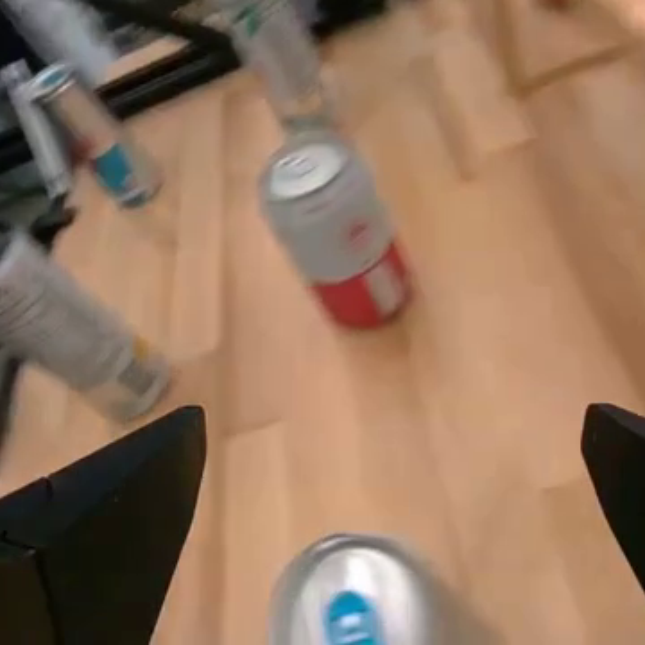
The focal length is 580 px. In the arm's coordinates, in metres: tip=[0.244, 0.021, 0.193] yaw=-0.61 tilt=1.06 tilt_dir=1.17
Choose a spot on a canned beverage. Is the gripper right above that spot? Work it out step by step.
Canned beverage: pixel (2, 285)
Where the gripper would land: (530, 635)
Offset right in the image ≈ -0.231 m
Offset up in the image ≈ 0.156 m
Image right, in the arm's axes = (cos(yaw), sin(yaw)) = (cos(-0.61), sin(-0.61)) = (0.820, -0.573)
Image up, in the arm's axes = (-sin(yaw), cos(yaw)) = (0.573, 0.820)
Move = offset right × image right + offset up × image up = -0.231 × (0.820, -0.573) + 0.156 × (0.573, 0.820) = (-0.100, 0.260) m
Target = tip + move = (0.244, 0.021) + (-0.100, 0.260) = (0.144, 0.281) m
Length of the move = √((-0.100)² + 0.260²) = 0.279 m
Lined up (within 0.02 m)? 0.279 ≥ 0.02, so no
